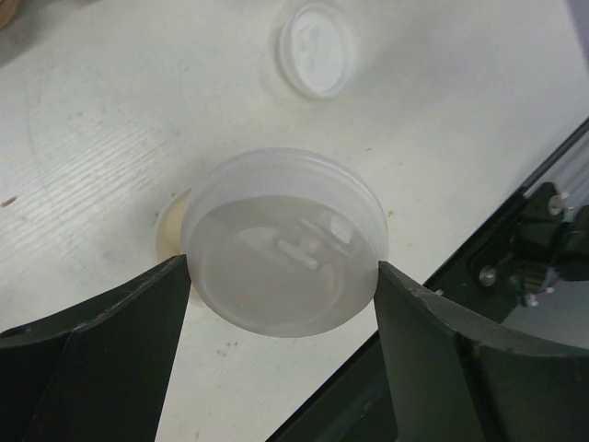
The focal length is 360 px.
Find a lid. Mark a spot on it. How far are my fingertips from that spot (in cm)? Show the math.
Where the fingertips would meet: pixel (280, 266), depth ≈ 14.9 cm
Lid: pixel (285, 237), depth ≈ 13.0 cm
Ahead = object depth - fingertip depth = 13.0 - 14.9 = -1.9 cm
Right of the fingertips ≈ 0.3 cm
Down from the fingertips ≈ -1.3 cm
Total distance = sqrt(ahead^2 + right^2 + down^2) = sqrt((-1.9)^2 + 0.3^2 + (-1.3)^2) = 2.3 cm
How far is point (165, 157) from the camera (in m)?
0.33
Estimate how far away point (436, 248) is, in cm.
46.8
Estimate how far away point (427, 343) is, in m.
0.09
